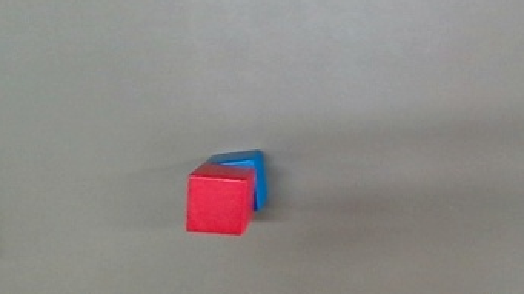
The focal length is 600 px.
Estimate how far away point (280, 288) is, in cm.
59.9
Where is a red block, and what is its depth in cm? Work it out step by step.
Position in the image: (220, 191)
Endpoints: (188, 197), (253, 201)
Apparent size = sqrt((253 - 188)^2 + (201 - 197)^2) = 65 px
Real size: about 5.3 cm
Depth = focal length * real size / apparent size = 600 * 5.3 / 65 = 48.9 cm
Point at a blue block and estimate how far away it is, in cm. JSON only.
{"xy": [251, 157], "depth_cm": 55.7}
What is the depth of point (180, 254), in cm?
59.7
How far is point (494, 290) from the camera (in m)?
0.60
